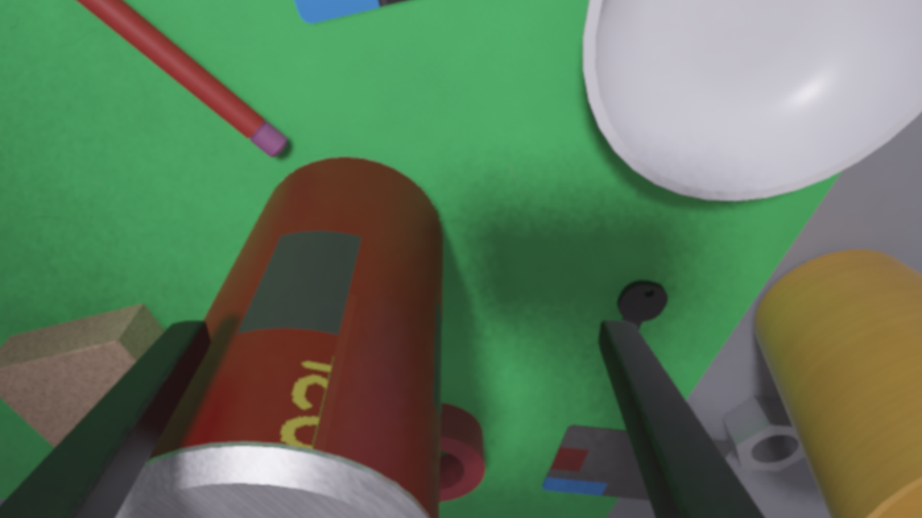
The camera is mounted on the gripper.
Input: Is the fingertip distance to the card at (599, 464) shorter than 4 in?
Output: no
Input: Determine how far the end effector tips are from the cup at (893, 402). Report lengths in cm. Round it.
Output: roughly 15 cm
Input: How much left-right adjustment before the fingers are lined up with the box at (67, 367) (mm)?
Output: left by 140 mm
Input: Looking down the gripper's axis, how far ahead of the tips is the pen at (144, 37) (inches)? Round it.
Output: roughly 3 in
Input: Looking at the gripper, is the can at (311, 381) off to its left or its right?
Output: left
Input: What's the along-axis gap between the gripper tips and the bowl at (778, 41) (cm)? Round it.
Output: roughly 9 cm
